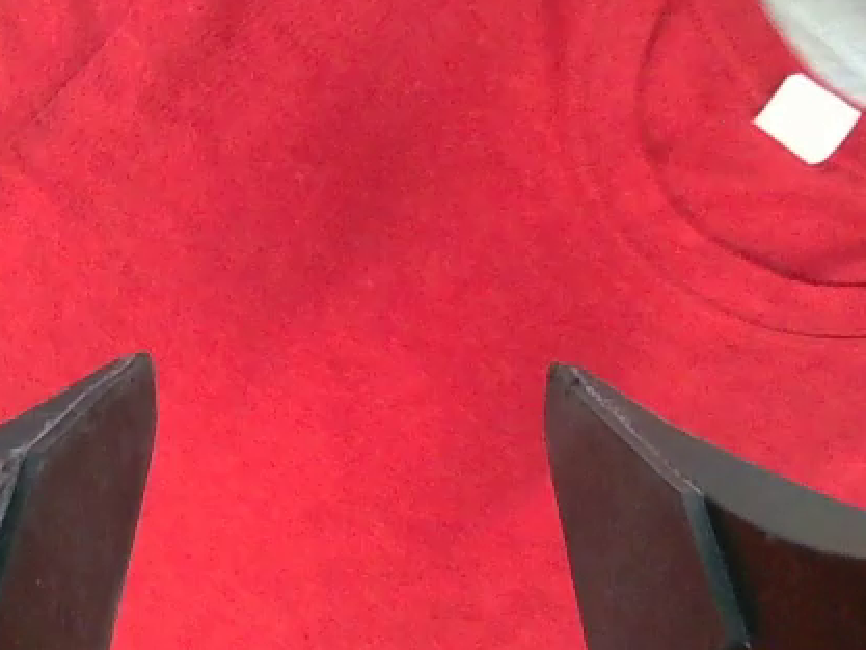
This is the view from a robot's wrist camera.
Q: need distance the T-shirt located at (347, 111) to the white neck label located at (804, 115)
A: Just about 16 centimetres.
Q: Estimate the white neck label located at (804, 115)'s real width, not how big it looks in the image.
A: I'd put it at 3 centimetres.
